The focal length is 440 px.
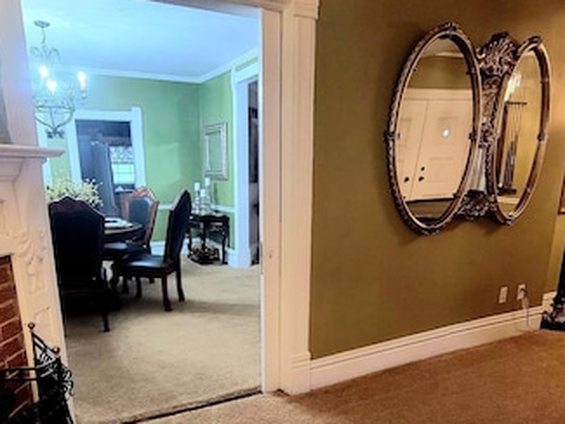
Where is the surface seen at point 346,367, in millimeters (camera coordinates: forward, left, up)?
(2615, -394, -979)

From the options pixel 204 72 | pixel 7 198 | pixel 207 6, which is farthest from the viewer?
pixel 204 72

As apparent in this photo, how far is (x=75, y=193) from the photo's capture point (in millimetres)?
4645

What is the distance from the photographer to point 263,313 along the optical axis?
2.42 metres

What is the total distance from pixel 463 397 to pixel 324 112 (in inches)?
69.3

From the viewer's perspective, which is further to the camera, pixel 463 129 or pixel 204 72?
pixel 204 72

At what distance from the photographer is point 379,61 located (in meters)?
2.60

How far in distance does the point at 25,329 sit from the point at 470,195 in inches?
105

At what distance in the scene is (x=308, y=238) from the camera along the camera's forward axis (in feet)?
7.98

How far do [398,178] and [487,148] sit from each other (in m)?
0.73

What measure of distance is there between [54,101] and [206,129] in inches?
91.6

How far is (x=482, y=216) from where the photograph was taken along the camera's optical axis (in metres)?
3.12

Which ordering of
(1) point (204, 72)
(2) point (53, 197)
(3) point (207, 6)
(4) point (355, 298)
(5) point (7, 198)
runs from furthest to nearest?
(1) point (204, 72)
(2) point (53, 197)
(4) point (355, 298)
(3) point (207, 6)
(5) point (7, 198)

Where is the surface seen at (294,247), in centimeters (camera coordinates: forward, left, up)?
(240, -6, -22)

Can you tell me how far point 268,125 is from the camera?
7.71 ft

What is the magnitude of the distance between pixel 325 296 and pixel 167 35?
11.6 feet

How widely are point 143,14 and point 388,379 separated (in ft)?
12.1

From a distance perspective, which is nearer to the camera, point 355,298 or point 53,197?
point 355,298

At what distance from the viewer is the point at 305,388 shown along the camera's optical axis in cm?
245

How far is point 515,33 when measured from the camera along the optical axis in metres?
3.12

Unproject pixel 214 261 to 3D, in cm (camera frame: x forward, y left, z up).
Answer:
(612, 98, -75)

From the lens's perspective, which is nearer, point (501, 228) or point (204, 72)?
point (501, 228)

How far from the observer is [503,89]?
10.0 ft
